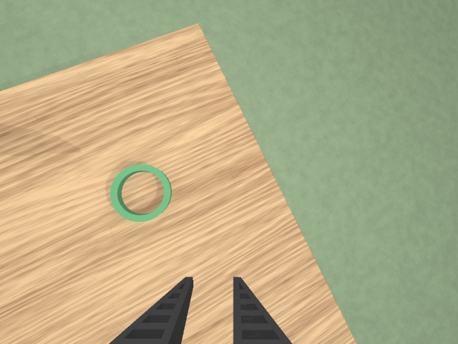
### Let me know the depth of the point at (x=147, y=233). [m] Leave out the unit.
0.41

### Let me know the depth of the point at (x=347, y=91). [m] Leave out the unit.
1.58

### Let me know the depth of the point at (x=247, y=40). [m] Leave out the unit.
1.49

